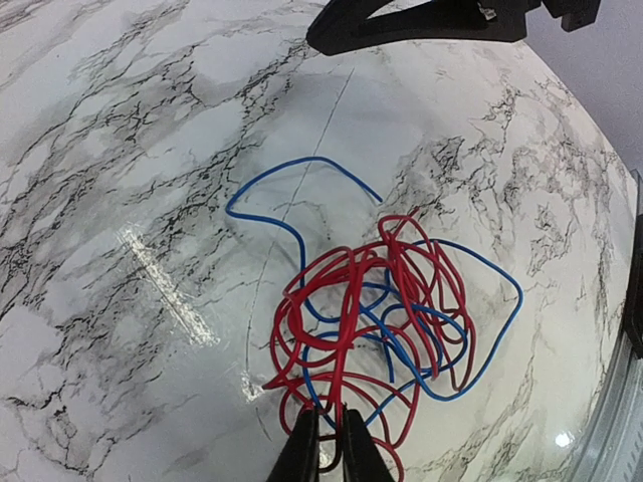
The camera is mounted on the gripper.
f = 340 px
Tell me the depth offset from point [249, 158] to point [285, 78]. (in centimeters)
Answer:
2.5 cm.
How far away from the viewer does point [47, 185] sit in centimeters?
Answer:
11.7 cm.
distance camera point [73, 14]
(in centimeters)
Answer:
15.1 cm.
Camera-wise, point [215, 206] or point [359, 96], which is closer?
Answer:
Point [215, 206].
I want to know how far point [271, 345] is from the camera. (in centimeters)
Answer:
12.8 cm.
Estimate the real-world distance between point [73, 14] and point [359, 96]. (in centimeters)
Answer:
21.2 cm.
distance point [249, 158] and point [285, 78]
(in centimeters)
Answer:
6.2 cm.
